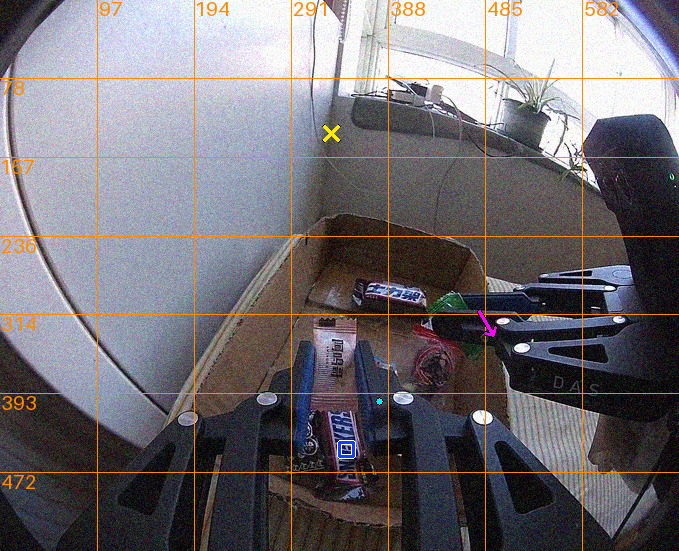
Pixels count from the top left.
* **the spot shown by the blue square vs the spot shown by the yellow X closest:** The spot shown by the blue square.
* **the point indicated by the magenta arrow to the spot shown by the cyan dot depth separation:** 0.029 m.
